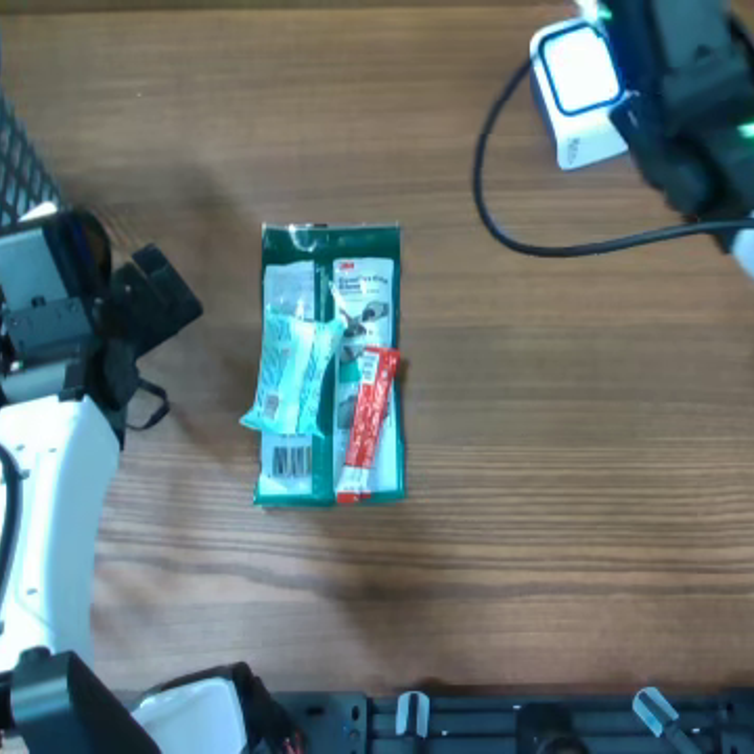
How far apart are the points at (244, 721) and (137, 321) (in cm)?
31.0
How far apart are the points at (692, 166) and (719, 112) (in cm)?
3.1
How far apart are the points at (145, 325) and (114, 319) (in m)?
0.060
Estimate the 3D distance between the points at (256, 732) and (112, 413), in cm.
27.7
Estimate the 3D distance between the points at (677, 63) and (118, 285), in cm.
45.2
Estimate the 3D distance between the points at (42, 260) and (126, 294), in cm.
13.8
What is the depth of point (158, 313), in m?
0.741
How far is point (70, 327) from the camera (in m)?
0.608
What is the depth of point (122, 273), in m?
0.726
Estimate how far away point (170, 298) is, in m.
0.760
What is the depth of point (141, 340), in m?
0.743
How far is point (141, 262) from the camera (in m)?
0.753
